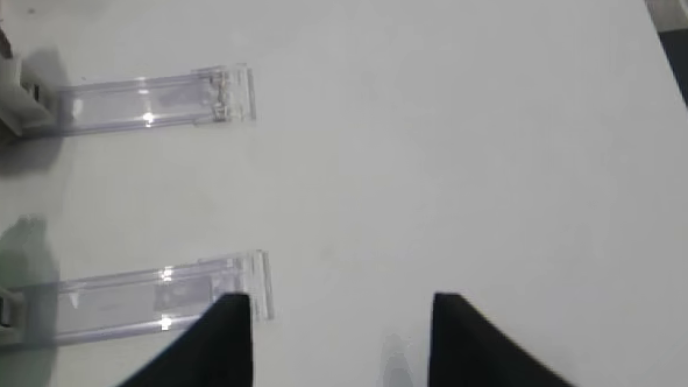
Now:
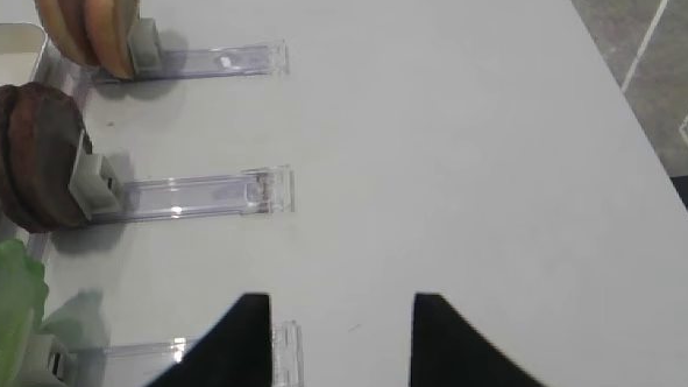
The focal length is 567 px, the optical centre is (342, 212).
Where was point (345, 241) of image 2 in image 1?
[313, 155]
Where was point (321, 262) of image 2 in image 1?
[288, 180]
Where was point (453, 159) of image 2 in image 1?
[435, 51]
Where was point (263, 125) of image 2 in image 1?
[214, 10]
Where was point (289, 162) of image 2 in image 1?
[247, 58]
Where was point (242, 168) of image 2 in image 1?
[193, 67]
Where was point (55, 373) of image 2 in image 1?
out of view
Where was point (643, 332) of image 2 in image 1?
[628, 249]
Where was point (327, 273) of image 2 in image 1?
[295, 192]
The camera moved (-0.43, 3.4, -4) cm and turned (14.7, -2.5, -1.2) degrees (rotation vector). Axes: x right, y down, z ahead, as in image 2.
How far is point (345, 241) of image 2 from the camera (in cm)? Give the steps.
Match in image 1: (313, 155)
Lens distortion: small
With the camera's turn undone = (313, 155) rotated by (-14.7, 2.5, 1.2) degrees = (337, 301)
Shift in y = 301 - 241 = 60 px
Pixels from centre = 301 - 212 = 89 px
Depth = (focal length * move down - pixels from centre * move ahead) / shift = (567 * 3.4 - 89 * (-4)) / 60 = (1927.8 - (-356)) / 60 = 2283.8 / 60 = 38.1 cm
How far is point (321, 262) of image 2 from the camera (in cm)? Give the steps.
Match in image 1: (288, 180)
Lens distortion: small
With the camera's turn undone = (288, 180) rotated by (-14.7, 2.5, 1.2) degrees = (311, 326)
Shift in y = 326 - 262 = 64 px
Pixels from centre = 326 - 212 = 114 px
Depth = (focal length * move down - pixels from centre * move ahead) / shift = (567 * 3.4 - 114 * (-4)) / 64 = (1927.8 - (-456)) / 64 = 2383.8 / 64 = 37.2 cm
